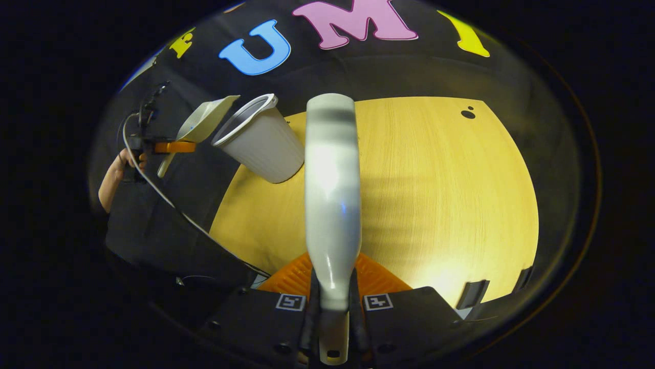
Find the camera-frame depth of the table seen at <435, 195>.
0.281 metres
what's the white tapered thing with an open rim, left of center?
It's a white cup or small bin, tipped at an angle.
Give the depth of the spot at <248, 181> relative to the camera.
0.562 metres
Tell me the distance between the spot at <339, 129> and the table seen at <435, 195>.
0.281 metres
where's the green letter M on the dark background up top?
The M is at the top, but it's pink, not green.
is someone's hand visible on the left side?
Yes, at the far left.
